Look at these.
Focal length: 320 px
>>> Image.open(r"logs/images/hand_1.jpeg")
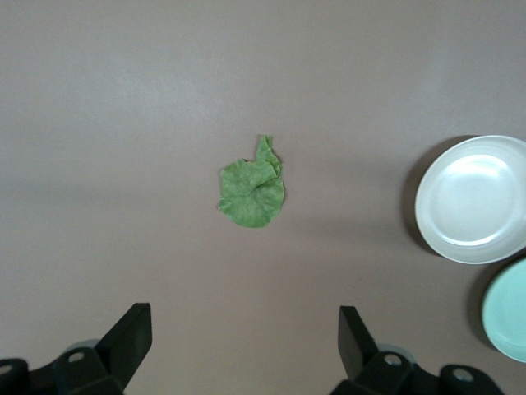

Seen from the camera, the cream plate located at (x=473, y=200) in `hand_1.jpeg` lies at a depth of 49.0 centimeters.
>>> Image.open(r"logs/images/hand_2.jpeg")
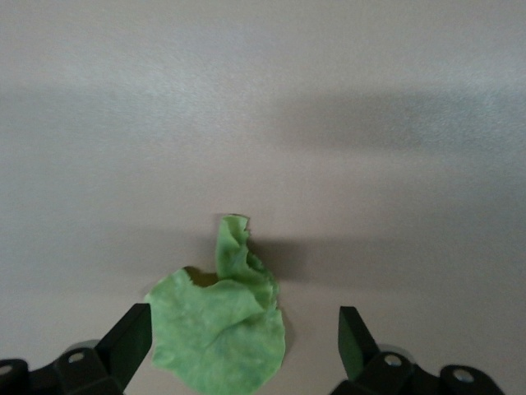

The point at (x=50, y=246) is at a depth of 22.9 centimeters.
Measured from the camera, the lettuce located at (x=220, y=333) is 22.4 centimeters away.
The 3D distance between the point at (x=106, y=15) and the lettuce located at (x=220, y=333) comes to 21.4 centimeters.
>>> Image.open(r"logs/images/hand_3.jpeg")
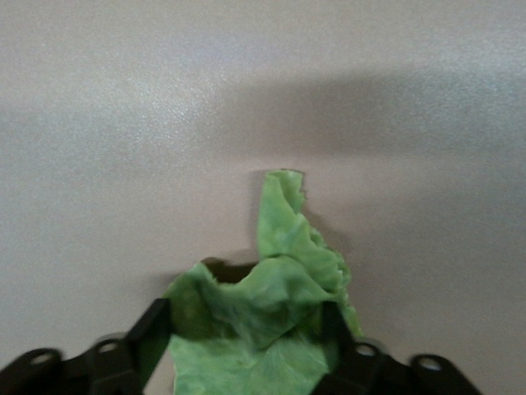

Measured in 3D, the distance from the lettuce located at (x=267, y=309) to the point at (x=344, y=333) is 3.4 centimeters.
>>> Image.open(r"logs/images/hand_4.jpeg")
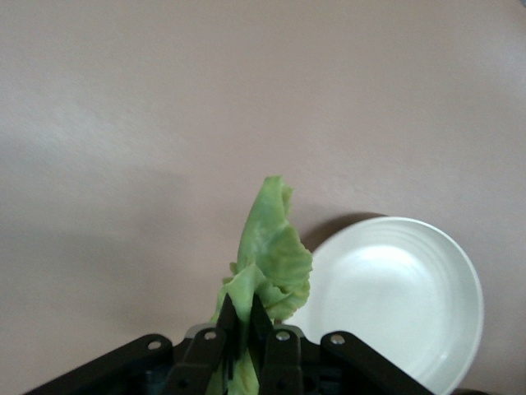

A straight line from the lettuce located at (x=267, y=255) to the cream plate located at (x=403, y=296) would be 23.0 centimeters long.
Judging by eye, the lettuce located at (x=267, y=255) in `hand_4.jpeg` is 13.9 centimeters from the camera.
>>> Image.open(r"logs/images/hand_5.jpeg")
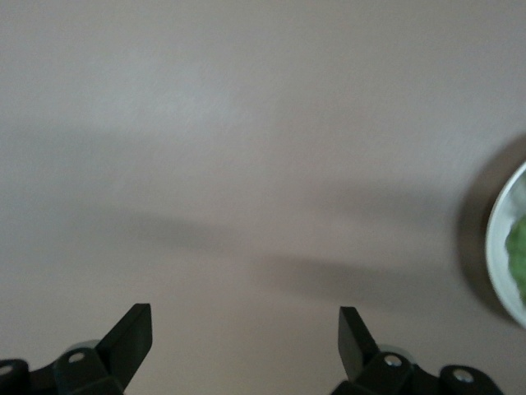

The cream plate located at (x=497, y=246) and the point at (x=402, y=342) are 12.7 centimeters apart.
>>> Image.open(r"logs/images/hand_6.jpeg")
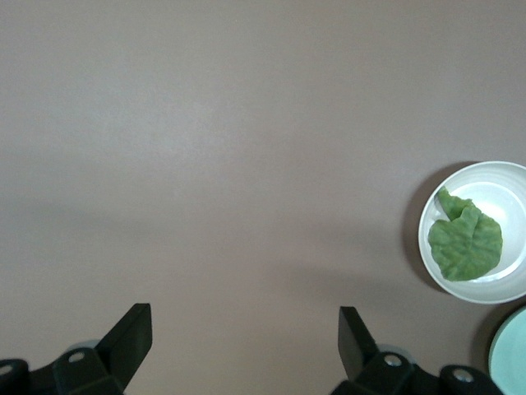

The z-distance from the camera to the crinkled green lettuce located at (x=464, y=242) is 44.1 centimeters.
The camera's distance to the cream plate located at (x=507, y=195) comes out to 44.5 centimeters.
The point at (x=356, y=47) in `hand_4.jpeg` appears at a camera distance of 29.7 centimeters.
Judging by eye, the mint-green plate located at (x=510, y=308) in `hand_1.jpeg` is 52.5 centimeters from the camera.
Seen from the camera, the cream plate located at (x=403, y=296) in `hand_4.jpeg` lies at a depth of 31.2 centimeters.
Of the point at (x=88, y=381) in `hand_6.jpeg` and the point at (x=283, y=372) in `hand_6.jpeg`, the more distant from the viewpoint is the point at (x=283, y=372) in `hand_6.jpeg`.
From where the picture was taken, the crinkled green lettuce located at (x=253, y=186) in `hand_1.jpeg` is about 48.9 centimeters away.
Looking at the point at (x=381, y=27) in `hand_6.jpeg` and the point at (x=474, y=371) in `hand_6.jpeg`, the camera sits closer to the point at (x=474, y=371) in `hand_6.jpeg`.
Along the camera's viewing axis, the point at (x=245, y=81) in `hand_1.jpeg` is 47.3 centimeters out.
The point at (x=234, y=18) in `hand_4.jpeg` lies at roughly 27.8 centimeters from the camera.
